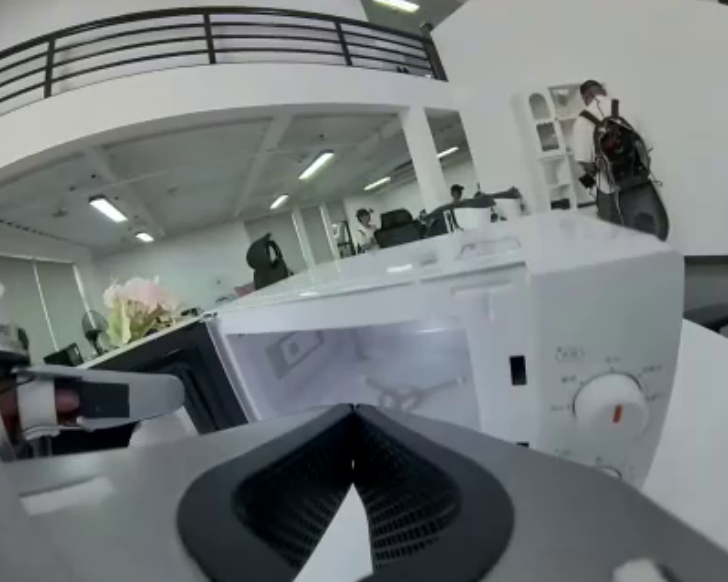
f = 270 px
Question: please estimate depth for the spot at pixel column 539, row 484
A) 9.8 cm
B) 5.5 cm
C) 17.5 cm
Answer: B

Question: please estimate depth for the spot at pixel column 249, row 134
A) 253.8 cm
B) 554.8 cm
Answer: A

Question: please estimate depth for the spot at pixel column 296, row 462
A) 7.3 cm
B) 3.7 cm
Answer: A

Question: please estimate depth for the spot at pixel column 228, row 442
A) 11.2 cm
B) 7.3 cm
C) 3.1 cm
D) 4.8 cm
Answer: B

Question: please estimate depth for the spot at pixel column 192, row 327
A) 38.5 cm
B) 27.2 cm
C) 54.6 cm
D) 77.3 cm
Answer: B

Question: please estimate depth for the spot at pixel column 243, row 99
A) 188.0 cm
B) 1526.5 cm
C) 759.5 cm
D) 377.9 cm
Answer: A

